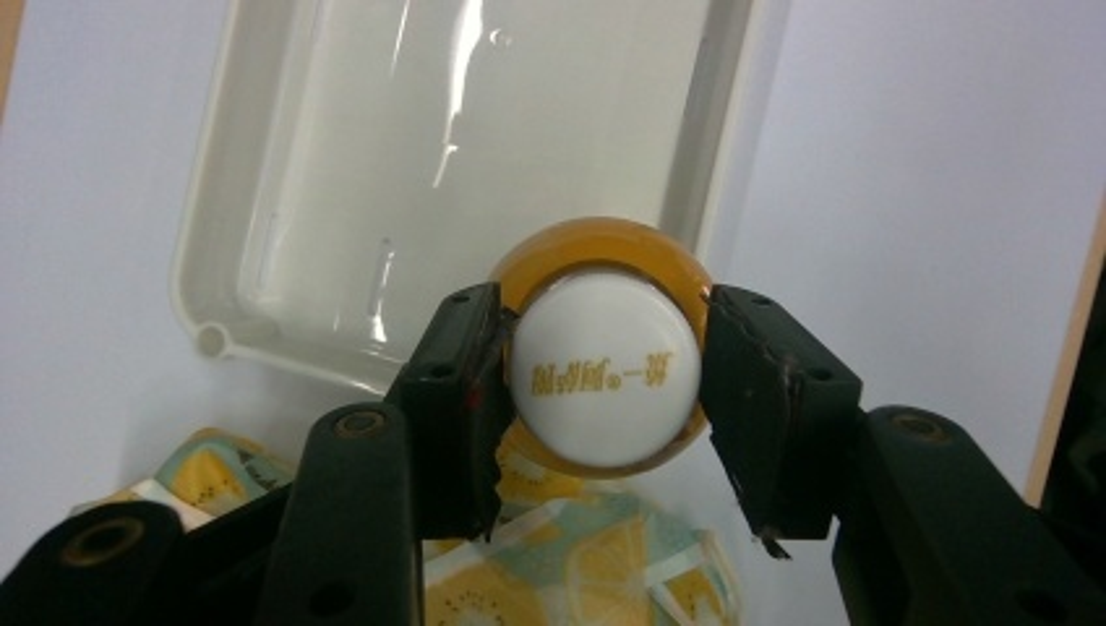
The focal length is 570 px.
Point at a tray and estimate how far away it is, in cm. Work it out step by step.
Location: (429, 126)
Edges: (191, 196), (705, 196)
Size in the image = 705 - 191 = 514 px
Actual size ≈ 21.2 cm
Distance = focal length * actual size / size in the image = 570 * 21.2 / 514 = 23.5 cm
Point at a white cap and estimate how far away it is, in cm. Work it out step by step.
Location: (603, 348)
Edges: (603, 272), (603, 465)
Size in the image = 465 - 272 = 193 px
Actual size ≈ 3.3 cm
Distance = focal length * actual size / size in the image = 570 * 3.3 / 193 = 9.7 cm
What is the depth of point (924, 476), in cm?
6.2
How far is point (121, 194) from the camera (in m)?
0.27
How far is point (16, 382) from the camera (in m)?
0.28
